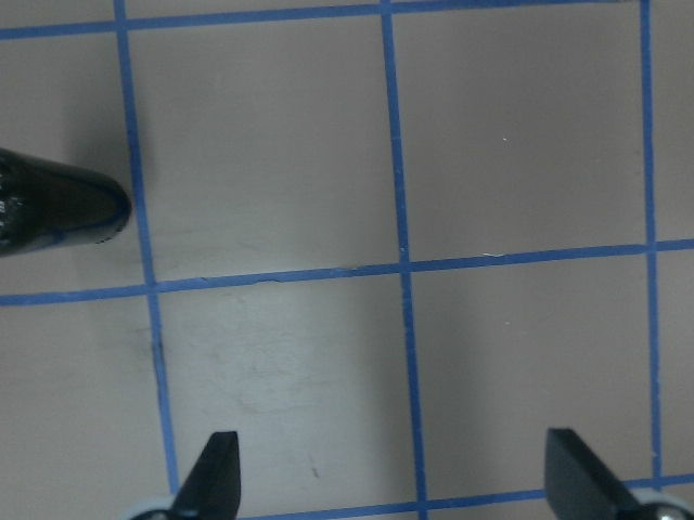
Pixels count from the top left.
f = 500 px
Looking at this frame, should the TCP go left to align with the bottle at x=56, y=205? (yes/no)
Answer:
yes
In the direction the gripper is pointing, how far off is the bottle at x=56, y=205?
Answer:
Looks like 19.3 centimetres.
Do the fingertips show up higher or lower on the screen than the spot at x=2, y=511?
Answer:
The fingertips are higher in the camera image.
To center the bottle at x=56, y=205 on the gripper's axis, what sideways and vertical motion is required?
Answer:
Shift 21.4 centimetres to the left and 7.7 centimetres up.
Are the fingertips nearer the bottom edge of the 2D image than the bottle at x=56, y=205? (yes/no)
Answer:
Yes.
